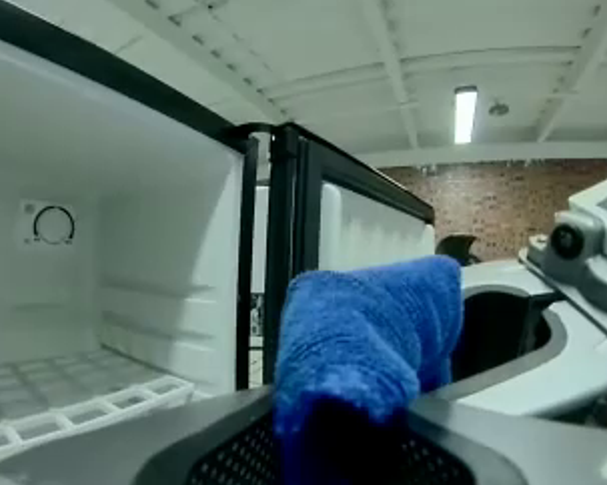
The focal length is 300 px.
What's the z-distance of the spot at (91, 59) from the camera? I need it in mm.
125 millimeters

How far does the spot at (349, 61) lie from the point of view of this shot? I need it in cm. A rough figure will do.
245 centimeters

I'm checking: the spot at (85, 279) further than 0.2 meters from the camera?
yes

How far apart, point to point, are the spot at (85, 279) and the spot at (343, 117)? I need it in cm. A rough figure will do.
368 centimeters

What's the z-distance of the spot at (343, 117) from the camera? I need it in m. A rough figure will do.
3.54 meters

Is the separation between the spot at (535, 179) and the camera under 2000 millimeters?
no

